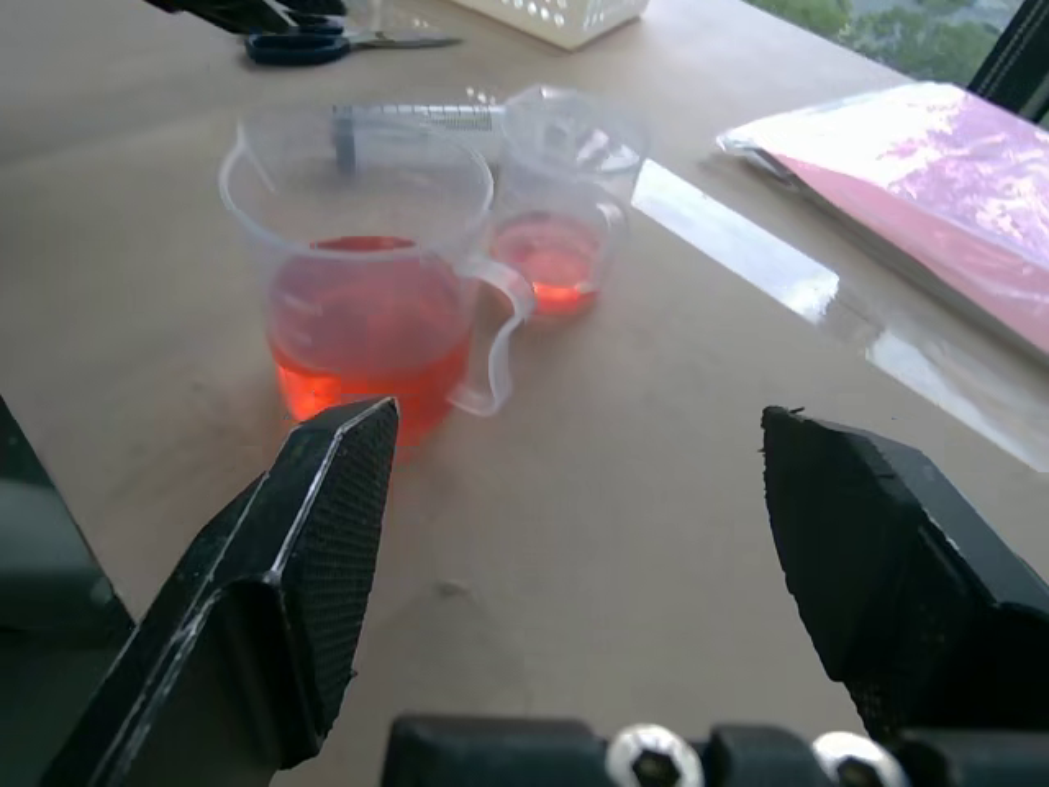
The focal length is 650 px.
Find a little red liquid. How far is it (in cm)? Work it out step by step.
Position in the image: (536, 241)
Opposite edges: (521, 214), (589, 303)
Size in pixels = √((589 - 521)² + (303 - 214)²) = 112 px
Actual size ≈ 5.8 cm
Distance = focal length · actual size / size in pixels = 650 · 5.8 / 112 = 33.7 cm
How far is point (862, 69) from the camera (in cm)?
59.3
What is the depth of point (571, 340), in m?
0.323
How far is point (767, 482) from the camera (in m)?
0.101
